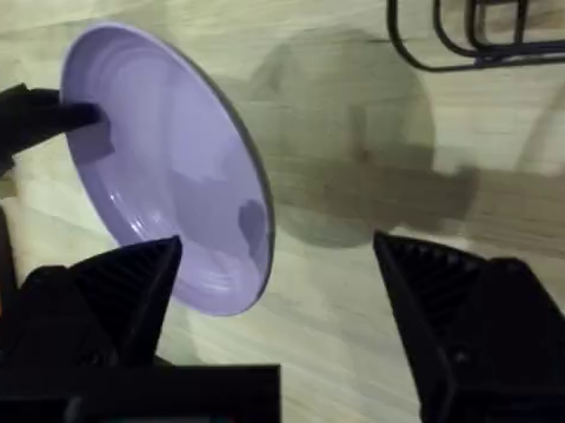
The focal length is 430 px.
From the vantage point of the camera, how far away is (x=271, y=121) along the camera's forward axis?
38.4 cm

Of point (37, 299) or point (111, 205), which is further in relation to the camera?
point (111, 205)

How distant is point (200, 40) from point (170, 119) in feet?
0.687

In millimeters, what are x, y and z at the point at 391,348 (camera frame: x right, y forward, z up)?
(90, 361, -114)

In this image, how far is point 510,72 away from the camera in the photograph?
27.0 centimetres

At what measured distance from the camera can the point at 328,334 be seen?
0.396m

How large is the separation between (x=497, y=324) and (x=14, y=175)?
0.791 meters

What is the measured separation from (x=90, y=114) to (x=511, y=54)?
26.0 cm

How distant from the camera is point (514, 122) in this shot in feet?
0.901

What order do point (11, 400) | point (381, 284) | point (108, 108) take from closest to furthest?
point (11, 400) → point (108, 108) → point (381, 284)

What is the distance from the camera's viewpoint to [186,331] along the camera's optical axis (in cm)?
52.4

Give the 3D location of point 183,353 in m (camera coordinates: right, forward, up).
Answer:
(-0.125, 0.539, -0.178)

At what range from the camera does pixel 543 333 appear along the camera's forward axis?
145 mm

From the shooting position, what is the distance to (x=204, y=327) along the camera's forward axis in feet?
1.649

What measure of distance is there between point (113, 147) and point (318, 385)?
29.0cm

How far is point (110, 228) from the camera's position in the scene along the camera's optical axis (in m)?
0.303

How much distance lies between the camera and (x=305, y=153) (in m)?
0.369

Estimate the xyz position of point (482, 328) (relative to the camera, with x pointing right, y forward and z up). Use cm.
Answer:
(6.8, 14.8, -4.0)

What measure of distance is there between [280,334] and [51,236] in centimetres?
46.4

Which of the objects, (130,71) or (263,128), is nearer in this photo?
(130,71)

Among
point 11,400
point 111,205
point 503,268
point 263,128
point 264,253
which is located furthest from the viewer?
point 263,128

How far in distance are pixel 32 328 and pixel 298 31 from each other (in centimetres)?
30.1

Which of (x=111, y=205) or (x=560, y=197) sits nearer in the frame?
(x=560, y=197)
